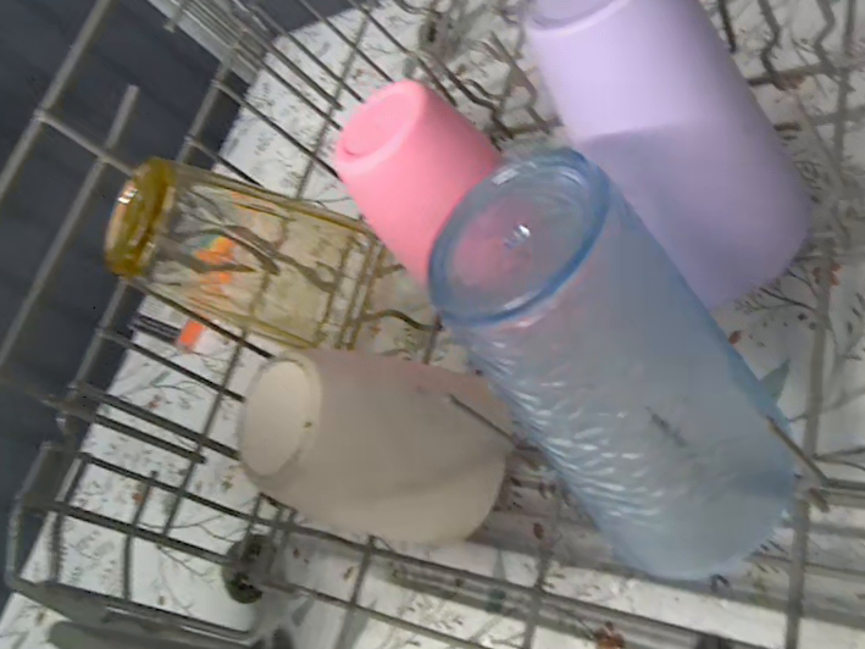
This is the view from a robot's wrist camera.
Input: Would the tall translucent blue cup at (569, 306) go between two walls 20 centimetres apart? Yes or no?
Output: Yes.
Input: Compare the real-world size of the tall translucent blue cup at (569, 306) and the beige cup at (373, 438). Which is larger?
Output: tall translucent blue cup
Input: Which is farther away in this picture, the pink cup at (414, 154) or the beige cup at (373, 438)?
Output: pink cup
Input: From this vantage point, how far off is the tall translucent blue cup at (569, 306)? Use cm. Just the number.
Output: 23
